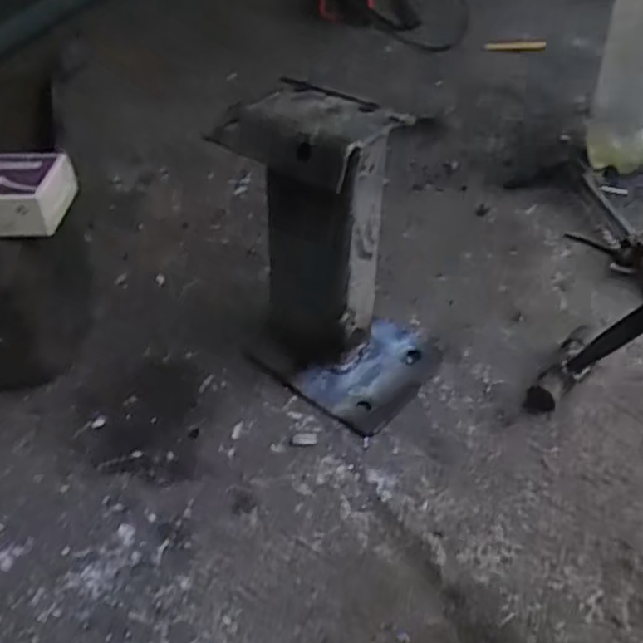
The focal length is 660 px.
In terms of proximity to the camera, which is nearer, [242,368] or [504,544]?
[504,544]

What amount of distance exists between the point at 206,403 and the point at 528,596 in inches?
12.84

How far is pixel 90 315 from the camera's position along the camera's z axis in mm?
703

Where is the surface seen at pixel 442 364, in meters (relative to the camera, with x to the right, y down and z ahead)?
(0.121, 0.043, 0.664)

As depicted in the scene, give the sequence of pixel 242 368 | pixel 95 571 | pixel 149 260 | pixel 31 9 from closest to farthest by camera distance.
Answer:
pixel 95 571 → pixel 242 368 → pixel 149 260 → pixel 31 9

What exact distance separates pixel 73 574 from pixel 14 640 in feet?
0.187

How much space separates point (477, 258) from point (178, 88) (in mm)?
660

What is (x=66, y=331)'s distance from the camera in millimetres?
654

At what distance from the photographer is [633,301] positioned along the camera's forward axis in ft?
2.412

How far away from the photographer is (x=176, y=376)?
0.656 m

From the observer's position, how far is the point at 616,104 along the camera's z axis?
105.0 centimetres

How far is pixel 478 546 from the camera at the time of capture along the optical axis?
536 mm

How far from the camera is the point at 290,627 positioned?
48.5 centimetres

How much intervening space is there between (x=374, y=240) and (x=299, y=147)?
0.114m

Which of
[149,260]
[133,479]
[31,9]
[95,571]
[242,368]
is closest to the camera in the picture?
[95,571]

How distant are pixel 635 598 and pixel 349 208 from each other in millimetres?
383

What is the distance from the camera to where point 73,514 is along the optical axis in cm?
54.8

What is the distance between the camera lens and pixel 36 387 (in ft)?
2.109

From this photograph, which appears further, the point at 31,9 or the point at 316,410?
the point at 31,9

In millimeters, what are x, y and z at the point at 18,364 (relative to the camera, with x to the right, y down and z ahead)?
(-284, 40, 622)

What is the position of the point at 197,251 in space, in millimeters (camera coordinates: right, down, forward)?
(-145, -82, 773)

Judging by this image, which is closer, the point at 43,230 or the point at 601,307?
the point at 43,230
